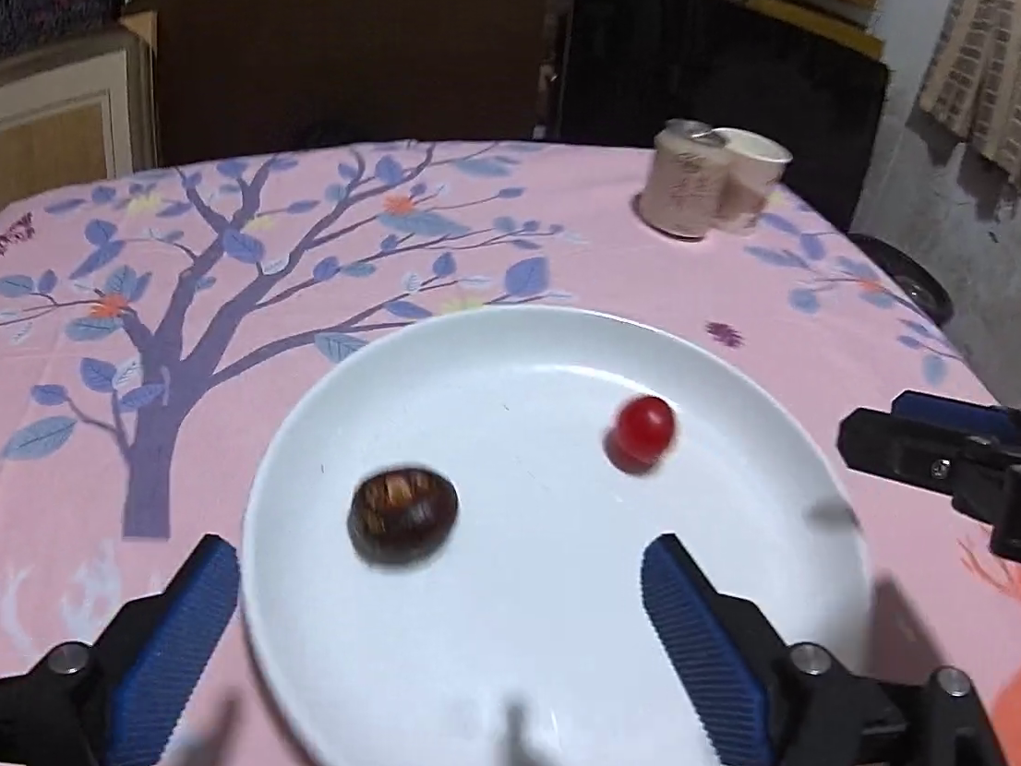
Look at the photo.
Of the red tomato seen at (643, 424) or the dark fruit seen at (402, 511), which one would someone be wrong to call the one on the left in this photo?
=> The red tomato
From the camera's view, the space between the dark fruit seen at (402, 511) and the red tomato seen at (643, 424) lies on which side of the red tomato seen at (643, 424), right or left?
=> Left
